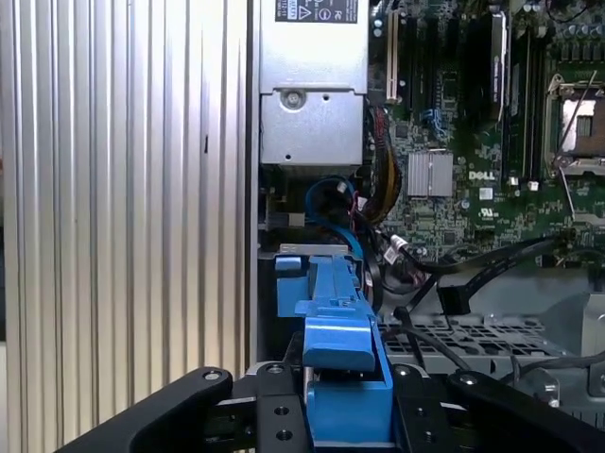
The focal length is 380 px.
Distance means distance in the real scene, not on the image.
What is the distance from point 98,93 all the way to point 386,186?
12.46 inches

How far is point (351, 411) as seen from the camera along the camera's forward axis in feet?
0.342

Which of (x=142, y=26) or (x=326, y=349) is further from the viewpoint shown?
(x=142, y=26)

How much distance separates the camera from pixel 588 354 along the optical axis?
0.298 meters

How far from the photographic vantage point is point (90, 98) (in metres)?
0.393

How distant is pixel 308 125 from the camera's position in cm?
22.8

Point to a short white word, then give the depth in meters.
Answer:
[484,176], 0.370 meters

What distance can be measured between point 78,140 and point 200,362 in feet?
0.894

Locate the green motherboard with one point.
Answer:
(454, 142)

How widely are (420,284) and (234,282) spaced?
19.2 cm

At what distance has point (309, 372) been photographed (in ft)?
0.372

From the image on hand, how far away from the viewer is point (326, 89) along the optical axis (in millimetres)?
225

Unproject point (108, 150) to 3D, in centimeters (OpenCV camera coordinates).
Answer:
(-20.7, -8.5, 39.5)

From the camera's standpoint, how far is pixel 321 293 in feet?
0.537

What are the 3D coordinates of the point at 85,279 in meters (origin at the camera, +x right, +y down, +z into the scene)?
(-0.234, 0.053, 0.399)

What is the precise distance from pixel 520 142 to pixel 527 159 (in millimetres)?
22

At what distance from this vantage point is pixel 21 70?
39.2cm

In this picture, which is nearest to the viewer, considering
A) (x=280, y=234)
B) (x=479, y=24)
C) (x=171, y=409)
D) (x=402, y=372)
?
(x=171, y=409)

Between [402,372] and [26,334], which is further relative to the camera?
[26,334]
